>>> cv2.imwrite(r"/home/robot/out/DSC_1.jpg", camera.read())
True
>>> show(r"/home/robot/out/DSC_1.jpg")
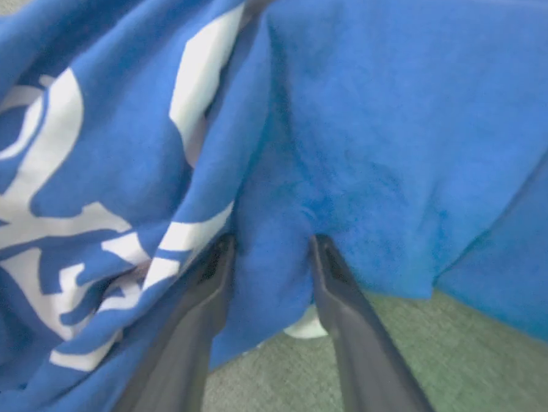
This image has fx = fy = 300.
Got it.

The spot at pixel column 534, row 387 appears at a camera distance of 94 millimetres.
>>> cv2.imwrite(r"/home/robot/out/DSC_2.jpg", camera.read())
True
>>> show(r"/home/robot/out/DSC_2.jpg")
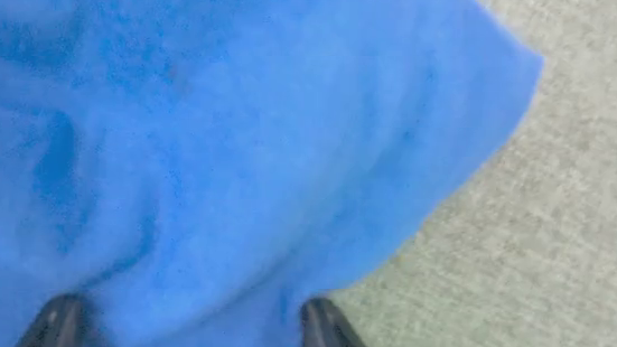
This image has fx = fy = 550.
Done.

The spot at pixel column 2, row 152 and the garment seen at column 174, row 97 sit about 30 millimetres from each other.
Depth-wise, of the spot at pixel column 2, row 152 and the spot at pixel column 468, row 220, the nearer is the spot at pixel column 2, row 152.
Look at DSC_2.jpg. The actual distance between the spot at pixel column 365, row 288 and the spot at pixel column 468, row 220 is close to 25 millimetres.
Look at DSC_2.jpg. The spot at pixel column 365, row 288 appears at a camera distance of 104 millimetres.
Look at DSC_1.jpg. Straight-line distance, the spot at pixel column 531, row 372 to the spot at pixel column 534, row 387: 5 millimetres.
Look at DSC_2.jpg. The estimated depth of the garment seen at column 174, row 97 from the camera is 93 millimetres.
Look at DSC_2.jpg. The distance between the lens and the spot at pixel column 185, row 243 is 89 millimetres.
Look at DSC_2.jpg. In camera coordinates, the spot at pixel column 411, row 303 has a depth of 107 millimetres.
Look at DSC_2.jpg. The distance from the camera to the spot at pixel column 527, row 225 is 118 millimetres.
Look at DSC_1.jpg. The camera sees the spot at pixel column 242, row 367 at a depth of 106 millimetres.
